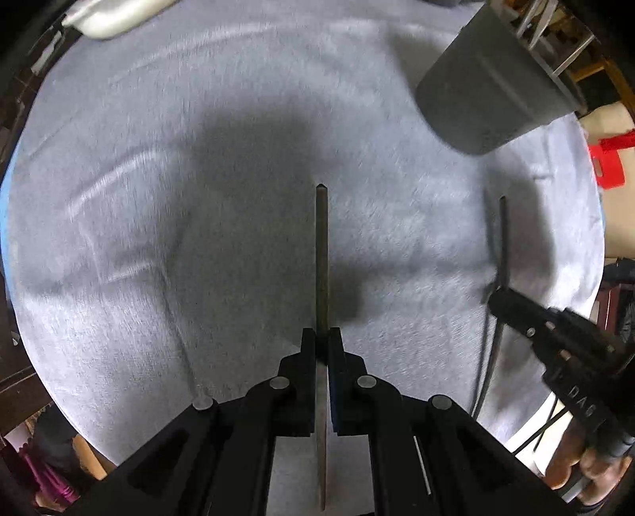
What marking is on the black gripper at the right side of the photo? White lettering
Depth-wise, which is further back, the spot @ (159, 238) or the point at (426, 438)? spot @ (159, 238)
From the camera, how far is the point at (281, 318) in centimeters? 12.9
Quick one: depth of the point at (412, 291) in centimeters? 13.6
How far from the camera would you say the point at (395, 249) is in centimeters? 13.3
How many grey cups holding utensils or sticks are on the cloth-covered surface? There is one grey cup.
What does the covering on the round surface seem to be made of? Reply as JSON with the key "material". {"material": "fabric"}
